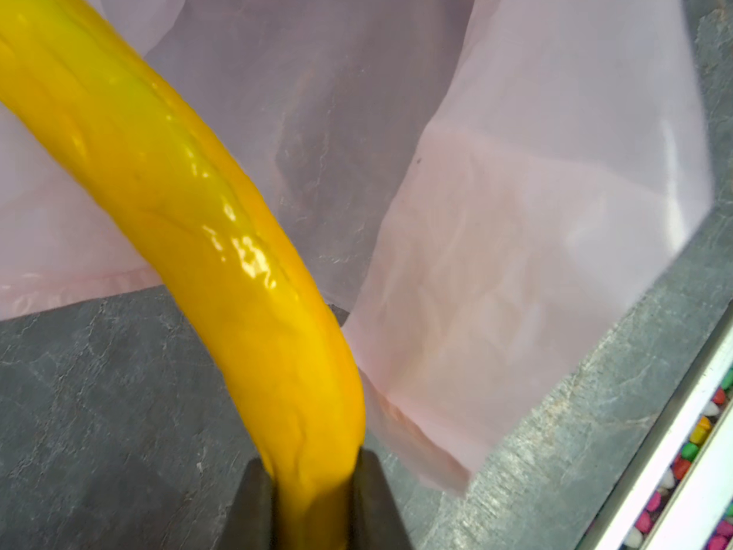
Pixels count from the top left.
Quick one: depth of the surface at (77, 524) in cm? 25 cm.
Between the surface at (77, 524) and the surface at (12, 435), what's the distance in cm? 8 cm.
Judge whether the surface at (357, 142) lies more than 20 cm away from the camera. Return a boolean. True
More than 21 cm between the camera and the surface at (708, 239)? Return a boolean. True
